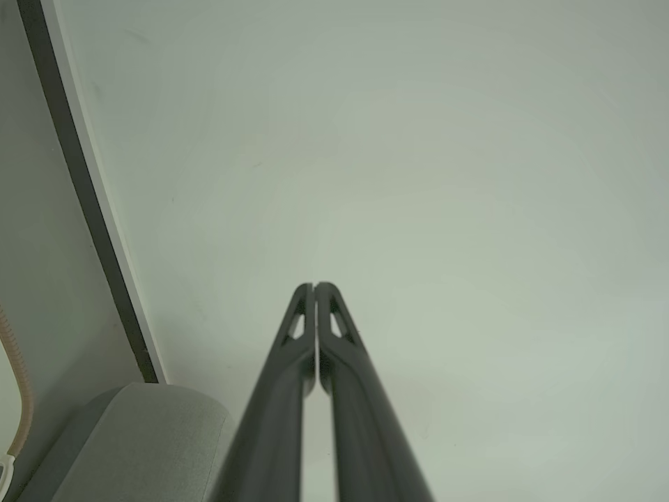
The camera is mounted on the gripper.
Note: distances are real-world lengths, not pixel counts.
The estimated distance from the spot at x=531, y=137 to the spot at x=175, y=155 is 0.65 m.
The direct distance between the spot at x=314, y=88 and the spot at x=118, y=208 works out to 0.47 m.
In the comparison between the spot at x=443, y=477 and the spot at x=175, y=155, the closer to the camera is the spot at x=175, y=155.
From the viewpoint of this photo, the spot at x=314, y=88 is 0.59 m away.
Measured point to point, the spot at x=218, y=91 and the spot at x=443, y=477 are 1.36 m apart.
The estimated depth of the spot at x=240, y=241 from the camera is 0.72 m.
